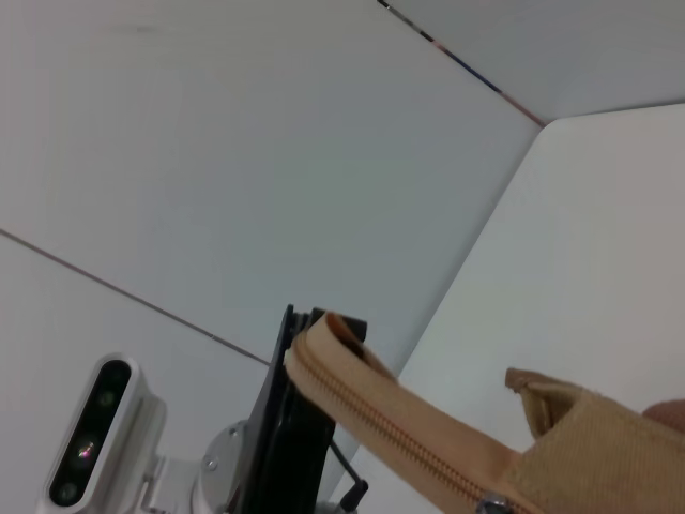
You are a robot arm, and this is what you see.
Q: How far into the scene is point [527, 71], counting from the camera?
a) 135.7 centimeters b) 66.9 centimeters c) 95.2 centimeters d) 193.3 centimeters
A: b
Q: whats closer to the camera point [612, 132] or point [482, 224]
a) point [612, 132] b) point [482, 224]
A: a
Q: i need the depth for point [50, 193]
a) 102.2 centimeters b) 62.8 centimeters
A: b
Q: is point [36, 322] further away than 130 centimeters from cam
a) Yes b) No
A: b
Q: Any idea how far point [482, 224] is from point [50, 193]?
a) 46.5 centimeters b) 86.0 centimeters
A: a
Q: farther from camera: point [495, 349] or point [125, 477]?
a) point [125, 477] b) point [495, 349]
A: b
